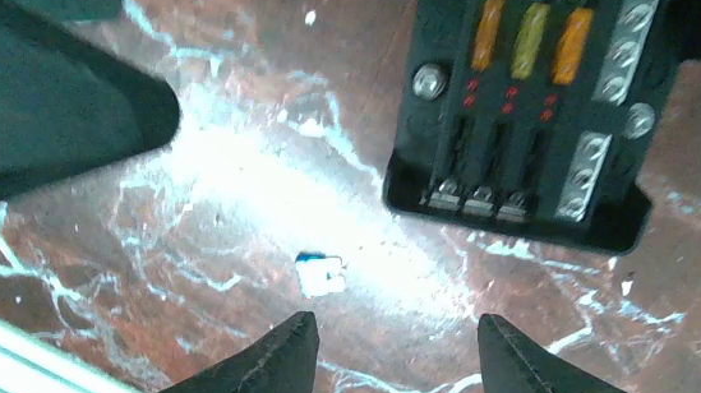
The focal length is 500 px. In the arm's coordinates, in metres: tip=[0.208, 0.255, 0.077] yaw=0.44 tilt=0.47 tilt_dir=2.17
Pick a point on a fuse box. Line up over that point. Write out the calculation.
Fuse box: pixel (549, 91)
Where the gripper would land: (400, 242)
Error right in the image: about 0.049 m
Error up in the image: about 0.062 m
Image right, in the arm's axes = (cos(yaw), sin(yaw)) = (cos(0.44), sin(0.44)) = (0.905, 0.426)
Image up, in the arm's axes = (-sin(yaw), cos(yaw)) = (-0.426, 0.905)
Move = error right * image right + error up * image up = 0.049 * (0.905, 0.426) + 0.062 * (-0.426, 0.905) = (0.018, 0.077) m
Target = tip + move = (0.208, 0.255) + (0.018, 0.077) = (0.226, 0.332) m
Distance to move = sqrt(0.018^2 + 0.077^2) = 0.079 m
Lined up to begin with (within 0.02 m)? 0.079 >= 0.02, so no
